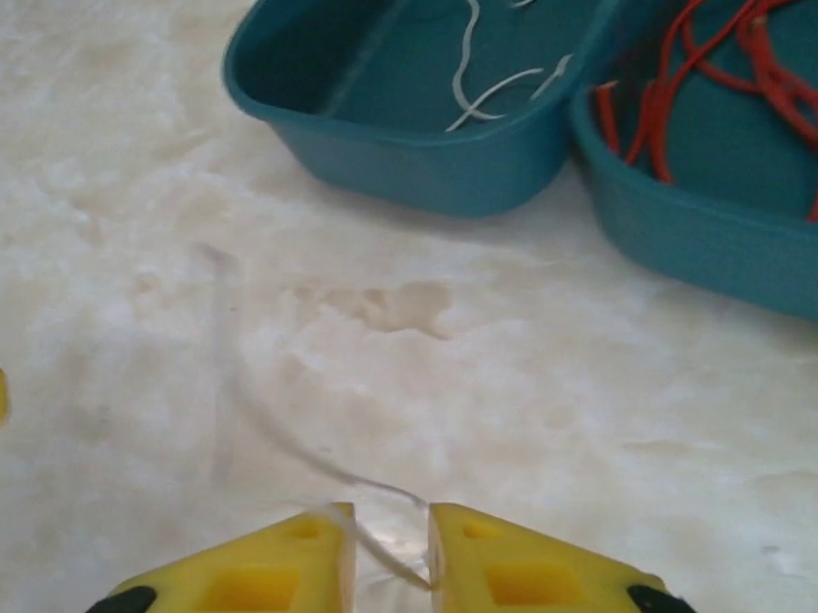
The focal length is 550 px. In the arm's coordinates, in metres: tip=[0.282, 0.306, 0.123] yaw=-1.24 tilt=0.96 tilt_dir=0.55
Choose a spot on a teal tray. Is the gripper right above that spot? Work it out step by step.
Teal tray: pixel (728, 231)
Spot straight below the gripper: (484, 565)
Offset right in the image ≈ 0.086 m
Offset up in the image ≈ 0.084 m
Image right, in the arm's axes = (cos(yaw), sin(yaw)) = (cos(-1.24), sin(-1.24)) = (0.325, -0.946)
Image up, in the arm's axes = (-sin(yaw), cos(yaw)) = (0.946, 0.325)
Move = offset right * image right + offset up * image up = 0.086 * (0.325, -0.946) + 0.084 * (0.946, 0.325) = (0.107, -0.054) m
Goal = tip + move = (0.282, 0.306) + (0.107, -0.054) = (0.389, 0.252) m
Distance to move = sqrt(0.107^2 + (-0.054)^2) = 0.120 m
Lined up (within 0.02 m)? 0.120 >= 0.02, so no
